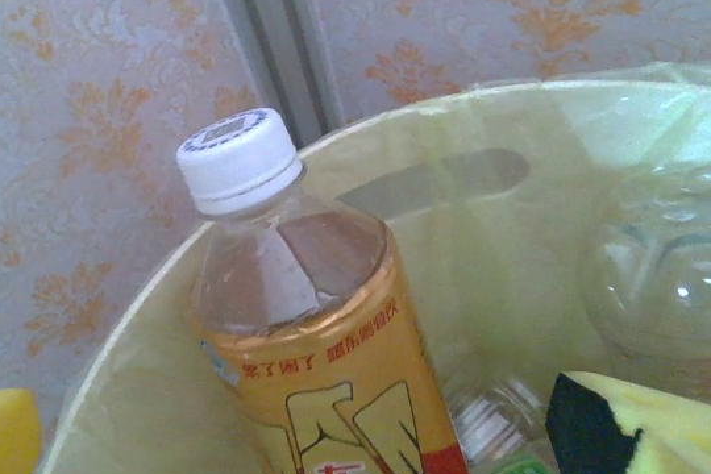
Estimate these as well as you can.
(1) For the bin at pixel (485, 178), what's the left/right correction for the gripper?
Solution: Right 2.9 in.
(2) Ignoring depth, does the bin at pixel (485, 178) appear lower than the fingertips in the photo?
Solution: No.
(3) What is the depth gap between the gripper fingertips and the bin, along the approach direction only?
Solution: 4.4 in.
